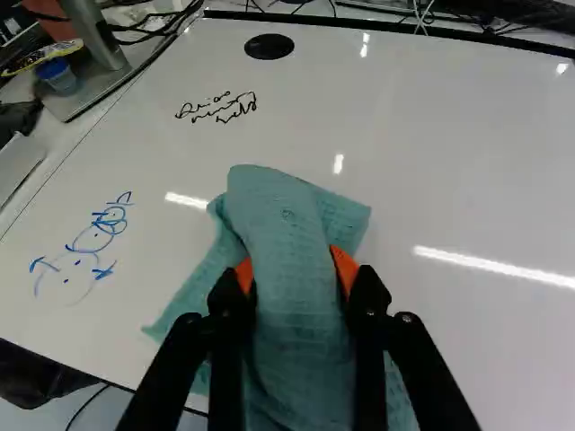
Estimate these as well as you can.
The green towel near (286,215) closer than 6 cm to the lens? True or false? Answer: false
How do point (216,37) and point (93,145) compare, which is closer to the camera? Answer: point (93,145)
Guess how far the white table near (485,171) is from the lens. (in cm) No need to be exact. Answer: 24
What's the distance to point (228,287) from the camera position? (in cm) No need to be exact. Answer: 12
